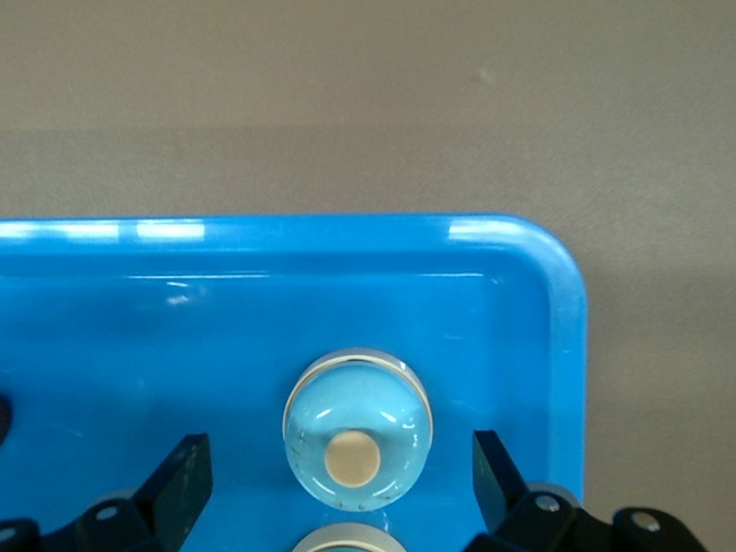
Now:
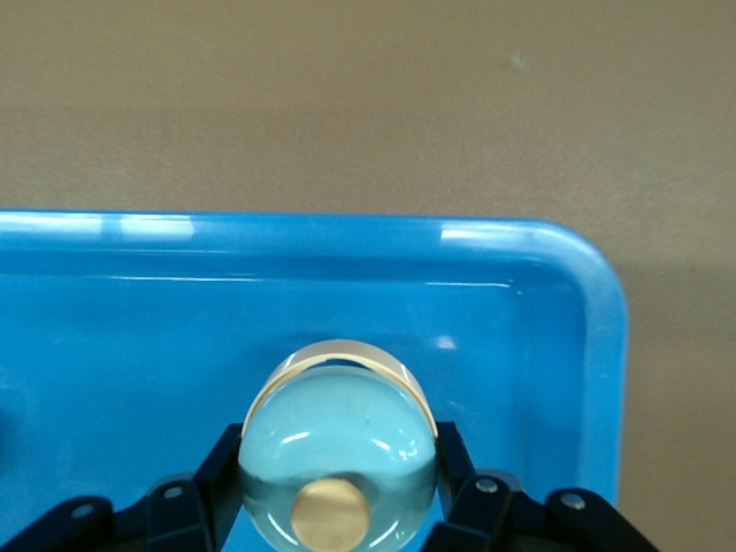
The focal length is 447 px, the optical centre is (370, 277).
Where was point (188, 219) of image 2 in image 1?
[196, 222]
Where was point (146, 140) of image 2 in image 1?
[160, 156]
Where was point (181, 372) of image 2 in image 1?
[194, 359]
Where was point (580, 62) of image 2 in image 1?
[542, 73]
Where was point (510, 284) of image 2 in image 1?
[482, 273]
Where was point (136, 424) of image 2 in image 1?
[155, 408]
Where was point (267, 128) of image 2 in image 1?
[265, 141]
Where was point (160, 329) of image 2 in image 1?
[175, 322]
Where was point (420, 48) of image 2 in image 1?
[398, 67]
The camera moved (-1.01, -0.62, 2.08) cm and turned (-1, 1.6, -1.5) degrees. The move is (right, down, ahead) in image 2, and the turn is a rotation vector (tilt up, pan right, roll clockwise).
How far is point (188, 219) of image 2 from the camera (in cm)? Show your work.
Same point in image 1: (196, 222)
Lens distortion: small
Without the rotation = (196, 222) rotated by (1, -1.6, 1.5) degrees = (183, 209)
Disparity in y = 209 - 219 = -10 px
Pixels from centre = 209 - 277 = -68 px
Depth = (focal length × move down - pixels from centre × move ahead) / disparity = (447 × (-0.62) - (-68) × 2.08) / (-10) = (-277.14 - (-141.44)) / (-10) = -135.7 / (-10) = 13.6 cm
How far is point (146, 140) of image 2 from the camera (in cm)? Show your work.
Same point in image 1: (160, 156)
Lens distortion: small
Without the rotation = (160, 156) rotated by (1, -1.6, 1.5) degrees = (147, 140)
Disparity in x = 147 - 146 = 1 px, too small to triangulate
Estimated depth ≈ 17.4 cm
